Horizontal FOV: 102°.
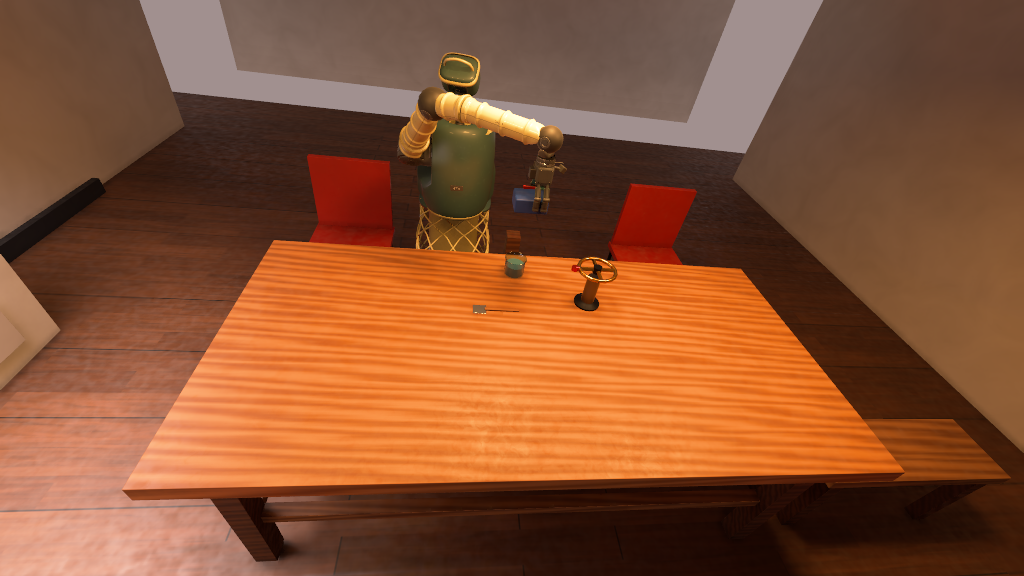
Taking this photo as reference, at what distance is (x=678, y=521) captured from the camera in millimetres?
1991

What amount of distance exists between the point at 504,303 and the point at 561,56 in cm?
581.3

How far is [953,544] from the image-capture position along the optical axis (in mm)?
2090

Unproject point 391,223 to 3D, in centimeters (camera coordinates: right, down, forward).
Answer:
(-75.5, -40.4, 263.1)

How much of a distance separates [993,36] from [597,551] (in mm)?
4186

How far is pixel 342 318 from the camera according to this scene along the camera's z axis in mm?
1542

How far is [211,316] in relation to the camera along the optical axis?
8.361ft

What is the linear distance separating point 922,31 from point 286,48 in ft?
23.103

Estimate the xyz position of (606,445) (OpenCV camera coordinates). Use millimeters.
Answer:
(291, 485, 1292)

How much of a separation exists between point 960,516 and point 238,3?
844.5 centimetres

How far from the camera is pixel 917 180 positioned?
10.719 feet

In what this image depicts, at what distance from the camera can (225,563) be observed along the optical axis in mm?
1630

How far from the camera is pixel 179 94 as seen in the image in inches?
199.89

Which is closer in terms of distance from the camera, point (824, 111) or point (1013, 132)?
point (1013, 132)

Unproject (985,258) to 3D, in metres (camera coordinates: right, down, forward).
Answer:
(3.191, -0.199, 2.830)

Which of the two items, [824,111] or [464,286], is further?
[824,111]

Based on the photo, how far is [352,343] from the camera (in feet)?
4.789

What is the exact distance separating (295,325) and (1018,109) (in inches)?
172.98

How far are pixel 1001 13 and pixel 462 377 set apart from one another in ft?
14.057

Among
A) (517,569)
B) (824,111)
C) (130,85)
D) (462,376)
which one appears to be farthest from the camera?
(824,111)

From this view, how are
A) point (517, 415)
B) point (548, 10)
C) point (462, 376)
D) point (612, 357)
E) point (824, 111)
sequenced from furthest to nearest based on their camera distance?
point (548, 10) > point (824, 111) > point (612, 357) > point (462, 376) > point (517, 415)

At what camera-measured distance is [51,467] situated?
1.803 meters

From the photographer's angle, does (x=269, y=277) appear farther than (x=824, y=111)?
No
